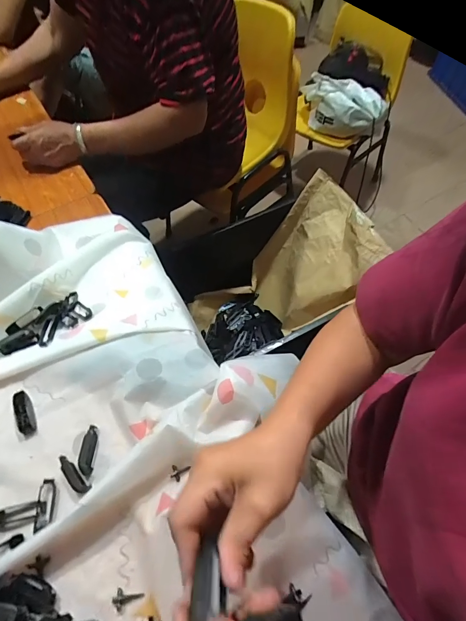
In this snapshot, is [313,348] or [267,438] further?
[313,348]

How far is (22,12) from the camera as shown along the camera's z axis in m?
1.121

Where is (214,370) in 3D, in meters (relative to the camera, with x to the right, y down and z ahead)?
(-0.025, 0.079, 0.467)

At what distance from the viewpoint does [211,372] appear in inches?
18.26

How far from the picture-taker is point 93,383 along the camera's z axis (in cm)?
46.6

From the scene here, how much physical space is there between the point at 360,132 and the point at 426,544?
1162 millimetres

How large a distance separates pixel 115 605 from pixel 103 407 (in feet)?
0.674

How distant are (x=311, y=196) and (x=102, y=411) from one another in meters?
0.819

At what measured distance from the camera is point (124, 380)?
0.460 m

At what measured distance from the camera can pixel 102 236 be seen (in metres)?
0.601

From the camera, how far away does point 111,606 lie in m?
0.350

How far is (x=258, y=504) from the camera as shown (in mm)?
226

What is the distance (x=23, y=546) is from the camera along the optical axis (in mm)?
356

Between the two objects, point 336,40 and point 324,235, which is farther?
point 336,40

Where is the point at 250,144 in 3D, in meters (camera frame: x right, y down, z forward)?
(0.063, -0.593, 1.259)

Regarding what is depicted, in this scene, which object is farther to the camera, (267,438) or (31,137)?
(31,137)

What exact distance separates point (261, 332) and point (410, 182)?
896 mm

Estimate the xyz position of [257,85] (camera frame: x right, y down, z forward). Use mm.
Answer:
(71, -655, 1023)

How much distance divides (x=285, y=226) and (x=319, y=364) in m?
0.793

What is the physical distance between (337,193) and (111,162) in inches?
23.08

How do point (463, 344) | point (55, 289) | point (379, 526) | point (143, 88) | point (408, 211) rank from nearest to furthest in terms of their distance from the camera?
point (463, 344)
point (379, 526)
point (55, 289)
point (143, 88)
point (408, 211)

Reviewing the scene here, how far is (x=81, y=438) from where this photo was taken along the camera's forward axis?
438 mm

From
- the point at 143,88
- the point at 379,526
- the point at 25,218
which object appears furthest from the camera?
the point at 143,88
